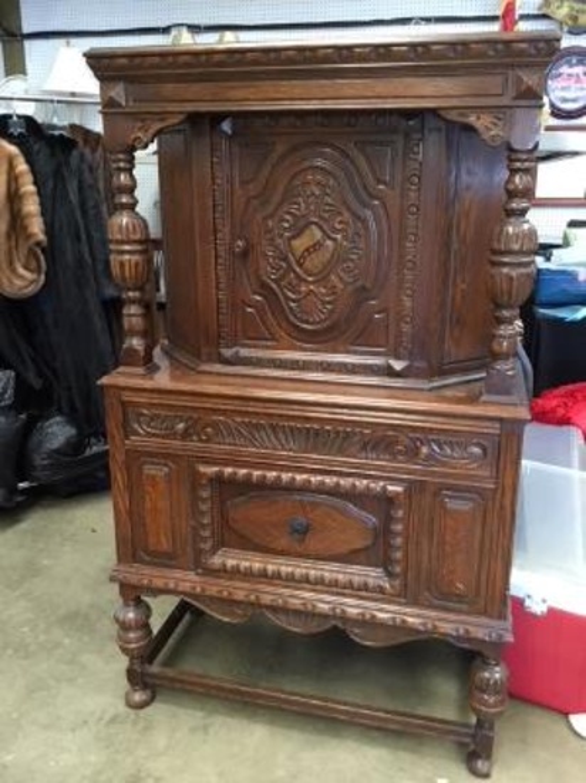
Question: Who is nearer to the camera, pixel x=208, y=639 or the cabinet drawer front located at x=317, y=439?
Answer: The cabinet drawer front located at x=317, y=439 is nearer the lens.

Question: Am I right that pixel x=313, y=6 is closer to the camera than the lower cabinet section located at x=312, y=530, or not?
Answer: No

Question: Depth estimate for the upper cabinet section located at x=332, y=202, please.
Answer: Depth: 268 cm.

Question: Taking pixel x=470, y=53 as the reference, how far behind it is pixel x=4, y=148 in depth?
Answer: Depth difference is 144 cm.

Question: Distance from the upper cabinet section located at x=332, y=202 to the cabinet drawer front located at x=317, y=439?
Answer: approx 58 cm

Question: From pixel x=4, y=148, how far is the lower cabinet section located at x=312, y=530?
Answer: My estimate is 188 cm.

